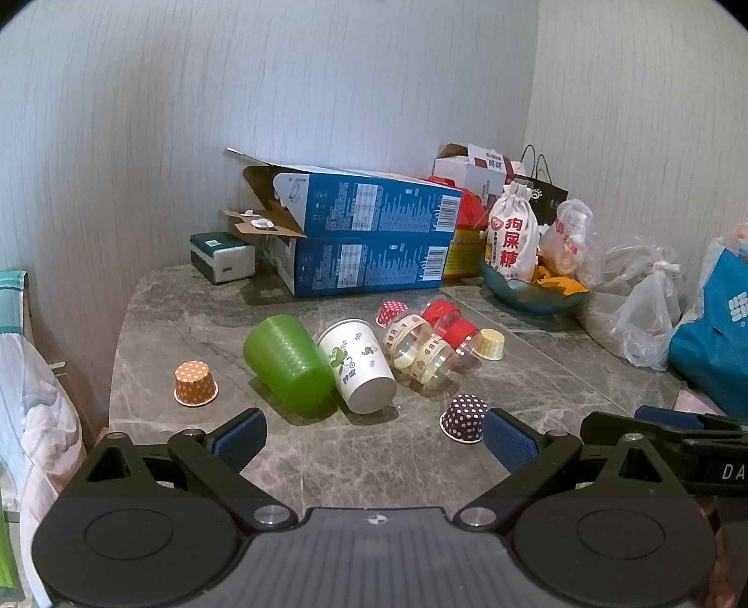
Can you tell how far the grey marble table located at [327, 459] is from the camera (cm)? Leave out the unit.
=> 28.2
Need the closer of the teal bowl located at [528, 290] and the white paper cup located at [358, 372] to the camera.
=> white paper cup
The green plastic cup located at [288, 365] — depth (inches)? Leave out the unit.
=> 12.1
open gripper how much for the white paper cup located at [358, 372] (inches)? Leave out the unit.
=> 2.1
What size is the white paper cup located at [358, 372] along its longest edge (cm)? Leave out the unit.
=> 9.6
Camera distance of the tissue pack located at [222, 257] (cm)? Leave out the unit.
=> 55.0
